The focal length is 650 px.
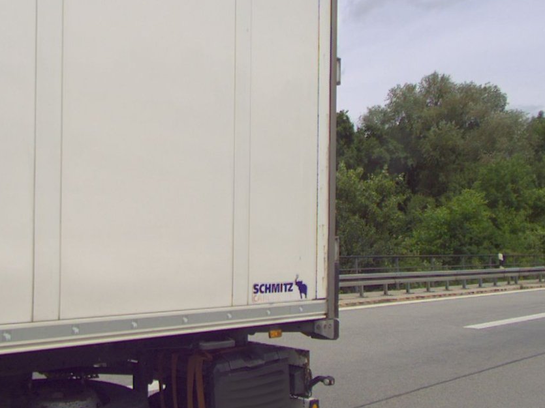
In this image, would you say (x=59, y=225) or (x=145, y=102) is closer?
(x=59, y=225)

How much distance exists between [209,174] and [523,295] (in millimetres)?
19625

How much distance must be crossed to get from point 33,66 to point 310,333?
9144 mm

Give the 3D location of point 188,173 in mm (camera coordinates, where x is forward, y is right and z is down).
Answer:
(3170, -414, -148)

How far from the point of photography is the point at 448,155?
6510 centimetres

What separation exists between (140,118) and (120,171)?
11.7 inches

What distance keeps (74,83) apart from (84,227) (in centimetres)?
59

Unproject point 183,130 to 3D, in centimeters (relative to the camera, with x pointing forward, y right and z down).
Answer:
(317, -44, -35)

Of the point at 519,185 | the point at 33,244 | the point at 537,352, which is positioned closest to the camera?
the point at 33,244

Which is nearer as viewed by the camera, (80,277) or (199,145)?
(80,277)

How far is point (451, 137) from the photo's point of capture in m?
64.9

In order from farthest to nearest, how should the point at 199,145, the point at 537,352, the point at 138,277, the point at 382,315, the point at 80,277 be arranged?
the point at 382,315, the point at 537,352, the point at 199,145, the point at 138,277, the point at 80,277

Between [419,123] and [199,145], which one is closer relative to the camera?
[199,145]

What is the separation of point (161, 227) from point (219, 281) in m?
0.49

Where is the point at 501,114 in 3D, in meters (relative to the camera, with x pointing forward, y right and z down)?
(58.71, 18.13, -6.95)

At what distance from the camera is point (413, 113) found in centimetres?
6726

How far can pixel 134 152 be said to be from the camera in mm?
2916

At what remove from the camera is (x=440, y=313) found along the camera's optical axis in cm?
1522

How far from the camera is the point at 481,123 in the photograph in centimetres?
6958

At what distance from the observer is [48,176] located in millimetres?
2521

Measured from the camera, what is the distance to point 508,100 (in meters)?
68.4

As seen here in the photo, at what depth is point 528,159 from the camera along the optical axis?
2039 inches

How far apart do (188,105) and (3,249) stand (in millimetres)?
1234
